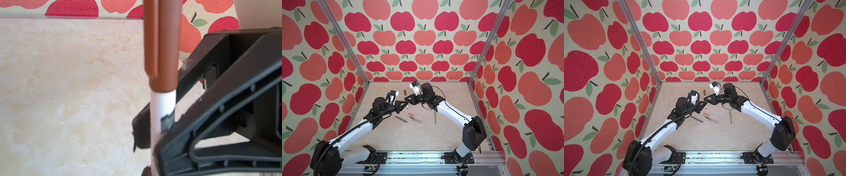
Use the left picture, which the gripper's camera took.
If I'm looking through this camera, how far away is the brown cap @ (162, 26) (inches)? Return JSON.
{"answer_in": 2.1}
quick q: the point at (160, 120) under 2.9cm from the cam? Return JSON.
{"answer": false}
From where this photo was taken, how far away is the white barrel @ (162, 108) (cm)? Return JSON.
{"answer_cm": 6.6}
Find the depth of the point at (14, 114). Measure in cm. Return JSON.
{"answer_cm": 32.8}
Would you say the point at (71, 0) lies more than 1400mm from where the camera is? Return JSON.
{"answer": false}
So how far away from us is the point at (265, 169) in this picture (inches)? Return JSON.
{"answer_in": 3.1}
